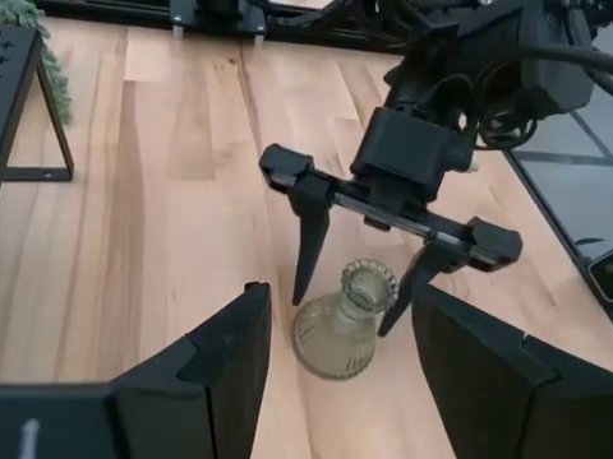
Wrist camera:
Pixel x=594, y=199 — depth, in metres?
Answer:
2.040 metres
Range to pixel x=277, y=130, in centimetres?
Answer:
47.4 centimetres
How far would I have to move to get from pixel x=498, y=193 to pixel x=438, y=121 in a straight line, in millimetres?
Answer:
263 millimetres
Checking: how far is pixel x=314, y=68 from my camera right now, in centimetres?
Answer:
57.0 centimetres
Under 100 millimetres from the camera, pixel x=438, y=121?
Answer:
No
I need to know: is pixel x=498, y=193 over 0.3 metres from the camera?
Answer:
Yes
